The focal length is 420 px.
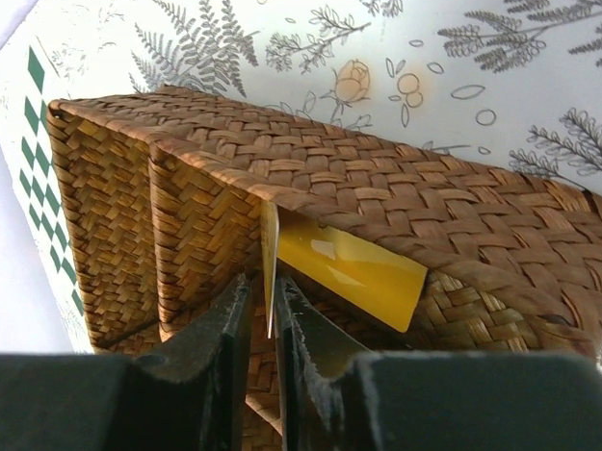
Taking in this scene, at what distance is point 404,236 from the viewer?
0.11 m

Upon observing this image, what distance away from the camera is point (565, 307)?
0.09 m

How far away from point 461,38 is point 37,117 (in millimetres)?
467

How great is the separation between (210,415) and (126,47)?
29.0cm

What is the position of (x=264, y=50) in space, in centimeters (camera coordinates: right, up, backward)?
(-1.9, 8.8, -20.7)

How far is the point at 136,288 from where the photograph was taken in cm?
29.5

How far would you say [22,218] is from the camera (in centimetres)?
69.6

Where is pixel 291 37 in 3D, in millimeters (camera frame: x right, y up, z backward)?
(-5, 88, -195)

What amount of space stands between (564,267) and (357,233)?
5.0cm

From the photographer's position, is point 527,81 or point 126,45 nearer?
point 527,81

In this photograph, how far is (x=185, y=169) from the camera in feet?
0.57

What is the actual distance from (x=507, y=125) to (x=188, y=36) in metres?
0.18

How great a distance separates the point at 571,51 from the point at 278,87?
0.398 ft

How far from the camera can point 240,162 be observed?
0.465 ft

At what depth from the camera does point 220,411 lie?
80 mm

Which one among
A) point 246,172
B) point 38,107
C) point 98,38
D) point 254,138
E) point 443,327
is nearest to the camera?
point 246,172

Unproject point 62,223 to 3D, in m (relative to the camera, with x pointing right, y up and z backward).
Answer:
(-0.305, 0.003, -0.505)

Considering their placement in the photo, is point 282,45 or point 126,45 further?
point 126,45

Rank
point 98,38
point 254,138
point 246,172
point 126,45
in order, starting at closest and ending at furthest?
point 246,172, point 254,138, point 126,45, point 98,38

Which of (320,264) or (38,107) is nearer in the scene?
(320,264)

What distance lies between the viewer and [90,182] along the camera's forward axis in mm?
234

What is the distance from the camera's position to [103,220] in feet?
0.83

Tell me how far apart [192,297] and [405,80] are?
0.14m
